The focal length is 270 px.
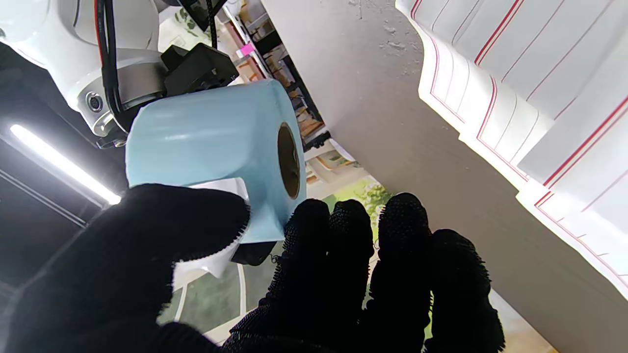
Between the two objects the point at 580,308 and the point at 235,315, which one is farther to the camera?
the point at 235,315

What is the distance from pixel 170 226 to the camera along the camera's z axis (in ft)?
0.222

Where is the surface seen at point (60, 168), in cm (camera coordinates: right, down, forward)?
(-234.3, -18.3, 251.9)

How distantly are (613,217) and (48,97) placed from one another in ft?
13.501

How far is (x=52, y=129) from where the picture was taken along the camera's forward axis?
280.8 centimetres

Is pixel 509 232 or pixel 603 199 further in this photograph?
pixel 509 232

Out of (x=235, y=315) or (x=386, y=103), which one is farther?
(x=235, y=315)

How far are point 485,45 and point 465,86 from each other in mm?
63

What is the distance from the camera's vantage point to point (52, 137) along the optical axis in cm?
278.5

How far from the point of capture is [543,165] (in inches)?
5.08

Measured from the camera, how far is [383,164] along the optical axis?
23.00 inches

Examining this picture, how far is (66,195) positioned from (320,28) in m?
3.279

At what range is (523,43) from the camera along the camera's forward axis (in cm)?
14.0

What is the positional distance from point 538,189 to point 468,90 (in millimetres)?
93

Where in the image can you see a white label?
(222, 185)

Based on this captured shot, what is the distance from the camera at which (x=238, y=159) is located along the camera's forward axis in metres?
0.110

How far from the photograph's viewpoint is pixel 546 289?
0.277 meters

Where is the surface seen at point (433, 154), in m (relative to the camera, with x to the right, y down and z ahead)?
(0.160, -0.042, 0.339)
